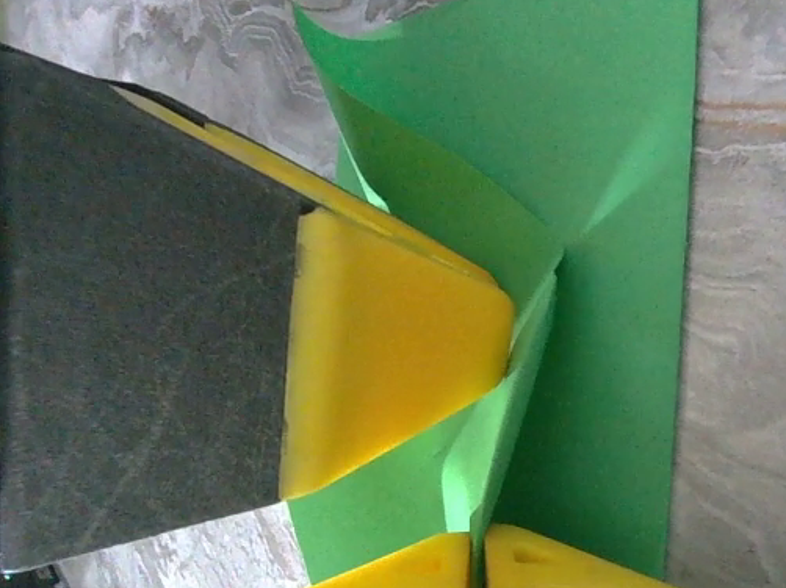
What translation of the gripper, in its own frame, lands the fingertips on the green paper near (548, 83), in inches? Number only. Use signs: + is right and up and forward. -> (0.5, 2.6, 1.9)
